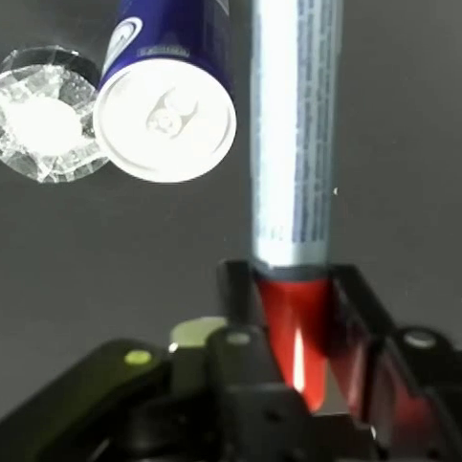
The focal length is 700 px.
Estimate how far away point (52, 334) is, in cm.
49.7
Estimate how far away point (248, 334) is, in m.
0.128
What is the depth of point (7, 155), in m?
0.372
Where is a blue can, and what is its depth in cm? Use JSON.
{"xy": [165, 107], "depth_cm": 25.2}
